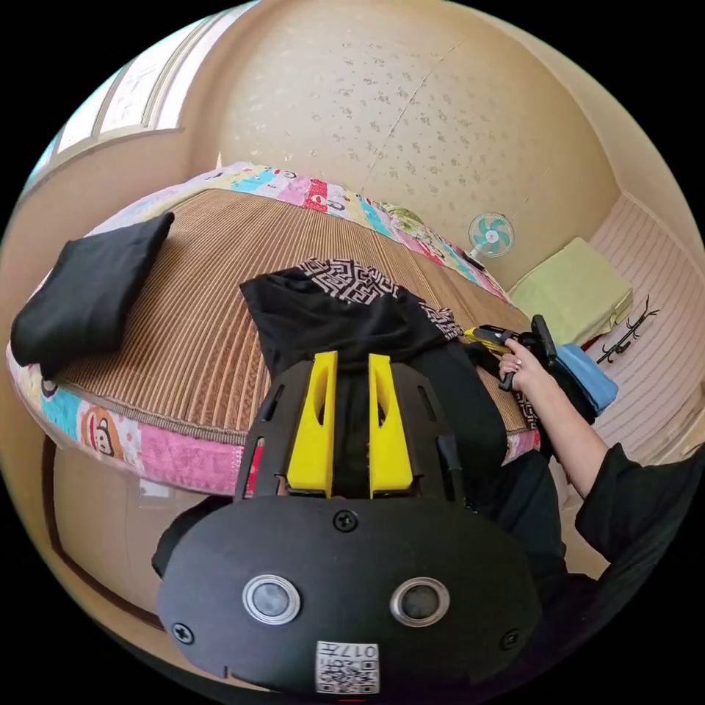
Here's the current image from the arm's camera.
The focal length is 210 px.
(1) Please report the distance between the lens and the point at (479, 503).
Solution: About 44.8 cm
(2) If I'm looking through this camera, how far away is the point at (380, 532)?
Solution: About 4.3 cm
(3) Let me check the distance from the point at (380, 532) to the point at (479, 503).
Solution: About 65.1 cm
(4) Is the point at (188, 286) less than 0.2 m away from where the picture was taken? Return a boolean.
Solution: False
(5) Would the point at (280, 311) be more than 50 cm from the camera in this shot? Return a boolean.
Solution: False
